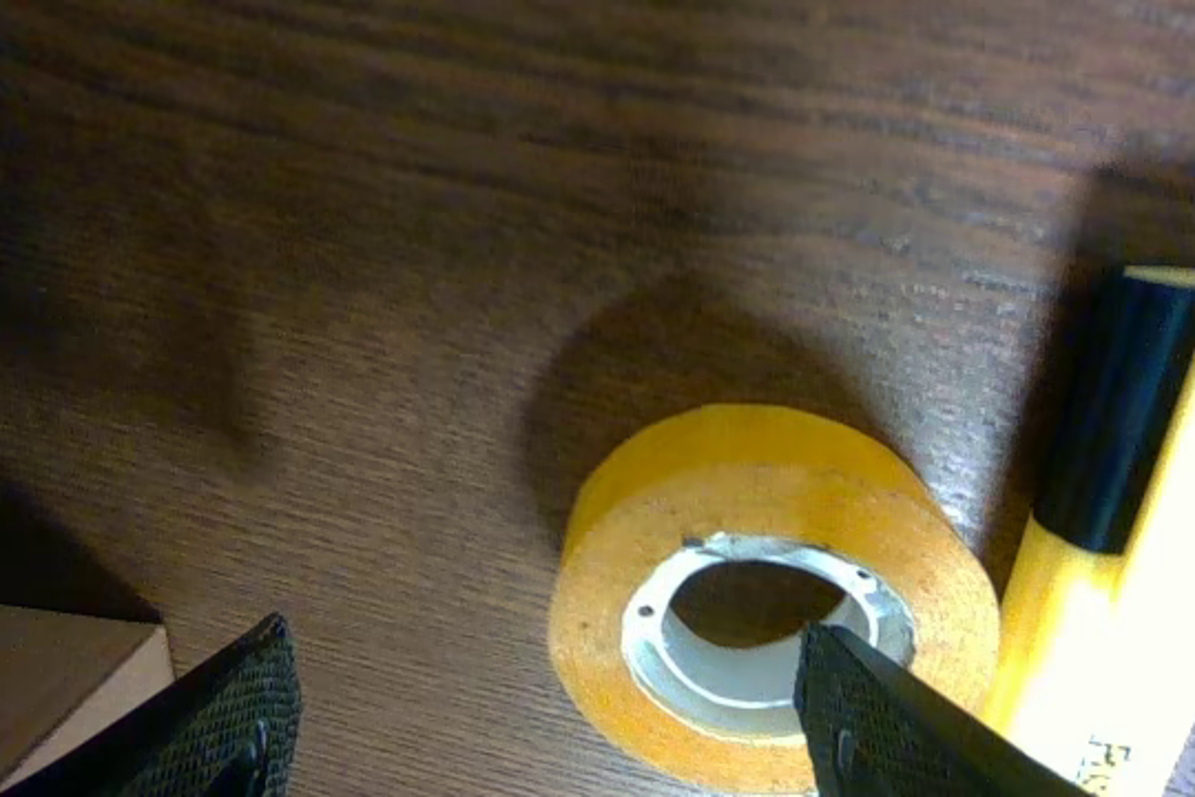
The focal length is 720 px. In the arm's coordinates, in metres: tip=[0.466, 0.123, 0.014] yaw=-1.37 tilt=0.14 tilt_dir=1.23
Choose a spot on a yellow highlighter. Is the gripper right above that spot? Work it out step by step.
Yellow highlighter: at (1131, 598)
Going straight down, the gripper lands at: (556, 637)
Error right in the image ≈ 0.072 m
Error up in the image ≈ 0.012 m
Image right, in the arm's axes = (cos(yaw), sin(yaw)) = (cos(-1.37), sin(-1.37)) = (0.199, -0.980)
Image up, in the arm's axes = (-sin(yaw), cos(yaw)) = (0.980, 0.199)
Move = error right · image right + error up · image up = 0.072 · (0.199, -0.980) + 0.012 · (0.980, 0.199) = (0.026, -0.068) m
Goal = tip + move = (0.466, 0.123) + (0.026, -0.068) = (0.492, 0.055) m
Distance to move = √(0.026² + (-0.068)²) = 0.073 m
Lined up (within 0.02 m)? 0.073 ≥ 0.02, so no
